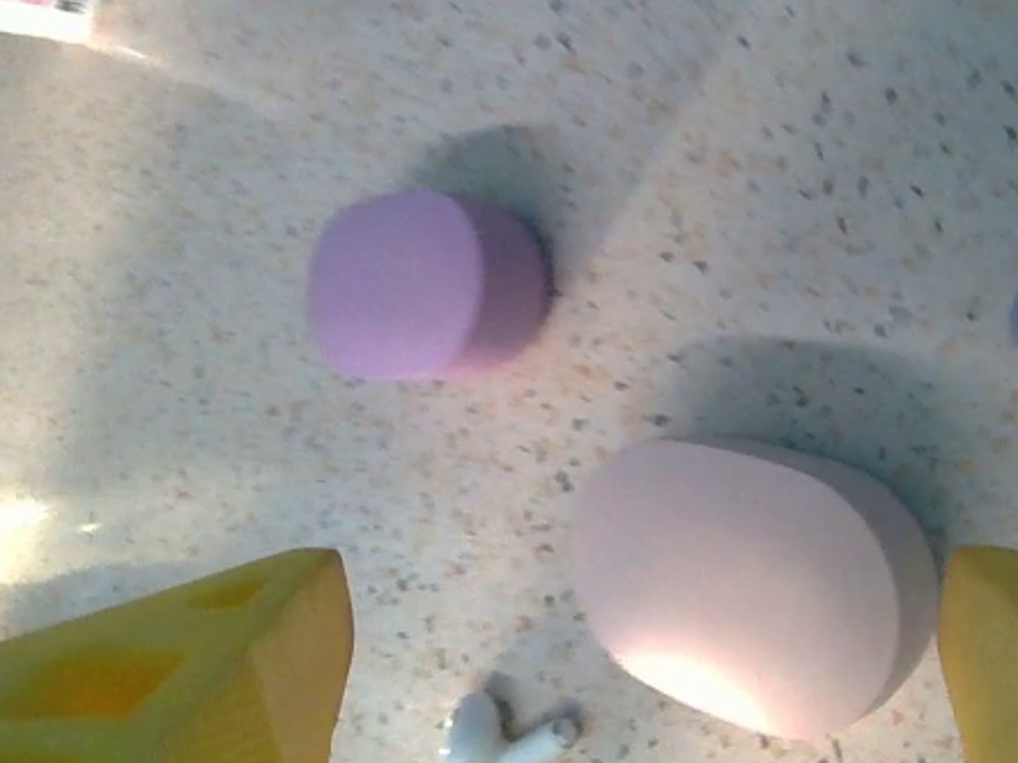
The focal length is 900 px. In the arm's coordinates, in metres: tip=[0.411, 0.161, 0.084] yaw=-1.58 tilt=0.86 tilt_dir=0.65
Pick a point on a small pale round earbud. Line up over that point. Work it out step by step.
Small pale round earbud: pixel (476, 752)
Spot straight below the gripper: (823, 549)
Gap right in the picture: about -0.087 m
Gap up in the picture: about -0.049 m
Picture right, in the arm's axes = (cos(yaw), sin(yaw)) = (cos(-1.58), sin(-1.58)) = (-0.009, -1.000)
Picture up, in the arm's axes = (-sin(yaw), cos(yaw)) = (1.000, -0.009)
Move = gap right * picture right + gap up * picture up = -0.087 * (-0.009, -1.000) + (-0.049) * (1.000, -0.009) = (-0.048, 0.087) m
Goal = tip + move = (0.411, 0.161) + (-0.048, 0.087) = (0.363, 0.248) m
Distance to move = sqrt((-0.048)^2 + 0.087^2) = 0.099 m
Lined up before moving (within 0.02 m)? 0.099 >= 0.02, so no
